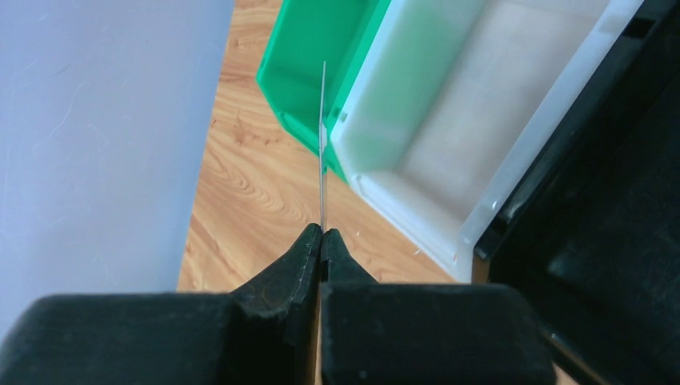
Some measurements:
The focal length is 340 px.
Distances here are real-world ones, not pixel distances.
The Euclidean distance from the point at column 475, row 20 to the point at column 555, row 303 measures 0.19 meters.
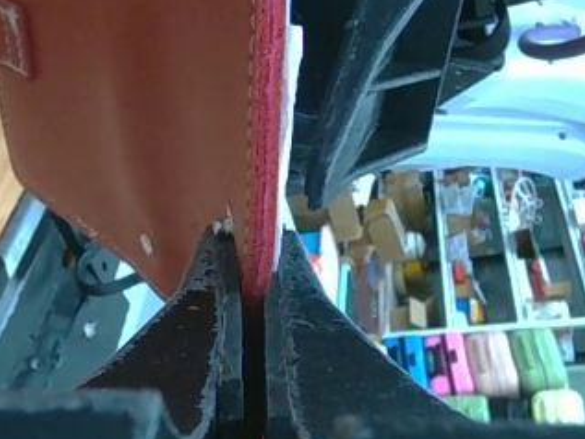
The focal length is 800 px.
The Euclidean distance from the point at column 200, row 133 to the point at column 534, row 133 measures 0.39 meters.
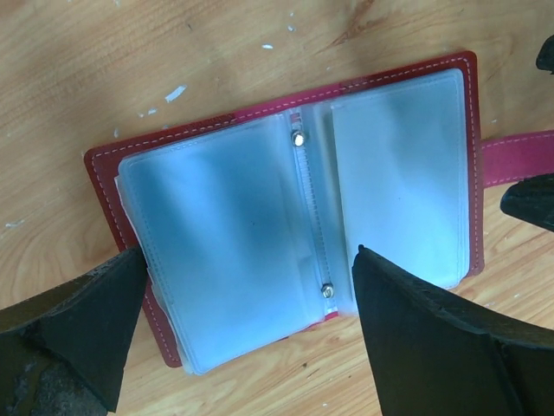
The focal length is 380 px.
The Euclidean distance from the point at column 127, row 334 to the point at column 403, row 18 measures 0.15 meters.
